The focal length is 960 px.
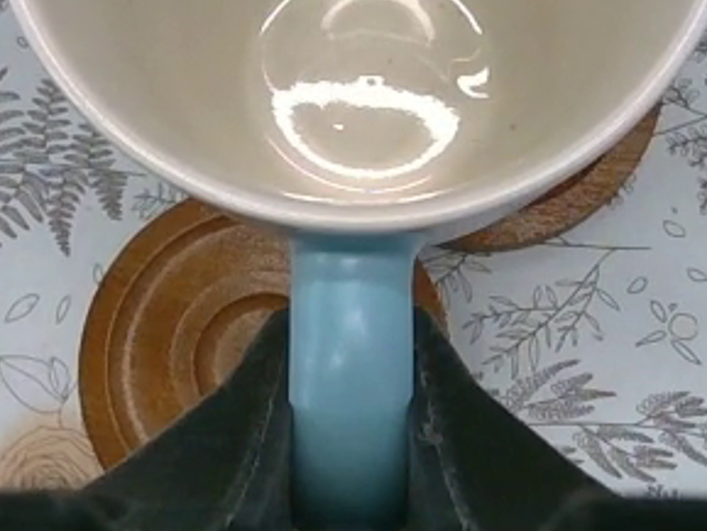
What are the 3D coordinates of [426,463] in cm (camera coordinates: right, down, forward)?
(0.7, 1.8, 8.8)

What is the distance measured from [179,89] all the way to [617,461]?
194mm

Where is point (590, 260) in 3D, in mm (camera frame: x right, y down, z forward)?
(71, -2, 289)

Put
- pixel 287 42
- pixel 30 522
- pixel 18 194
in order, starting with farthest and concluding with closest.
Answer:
pixel 18 194 → pixel 287 42 → pixel 30 522

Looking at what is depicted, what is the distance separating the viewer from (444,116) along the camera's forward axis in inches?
6.29

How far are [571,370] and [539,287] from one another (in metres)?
0.03

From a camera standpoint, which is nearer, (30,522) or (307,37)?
(30,522)

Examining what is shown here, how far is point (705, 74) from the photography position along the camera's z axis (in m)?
0.29

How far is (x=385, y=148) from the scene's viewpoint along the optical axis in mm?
160

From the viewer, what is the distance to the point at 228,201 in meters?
0.10

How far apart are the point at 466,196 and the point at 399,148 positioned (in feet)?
0.22

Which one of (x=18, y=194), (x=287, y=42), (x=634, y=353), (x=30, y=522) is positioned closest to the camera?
(x=30, y=522)

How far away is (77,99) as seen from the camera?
97 mm

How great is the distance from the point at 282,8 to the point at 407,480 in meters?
0.09

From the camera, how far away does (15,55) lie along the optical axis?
31.6 centimetres

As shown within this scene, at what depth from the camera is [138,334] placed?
289 mm

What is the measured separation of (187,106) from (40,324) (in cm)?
18.7

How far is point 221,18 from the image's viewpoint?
149 millimetres

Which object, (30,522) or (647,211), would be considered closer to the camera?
(30,522)

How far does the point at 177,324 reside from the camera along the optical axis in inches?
11.40

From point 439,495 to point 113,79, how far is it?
59 millimetres

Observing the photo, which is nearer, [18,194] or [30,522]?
[30,522]

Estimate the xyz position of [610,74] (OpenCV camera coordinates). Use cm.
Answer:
(3.0, -2.2, 11.0)
